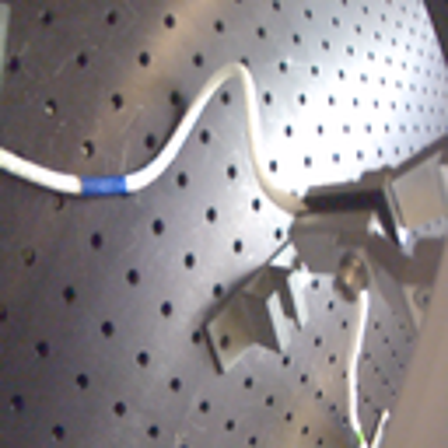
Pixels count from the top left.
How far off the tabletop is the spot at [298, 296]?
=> It's 2.5cm up.
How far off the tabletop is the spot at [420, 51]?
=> Its height is 0.0cm.
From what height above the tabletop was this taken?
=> The camera is at 18.4cm.
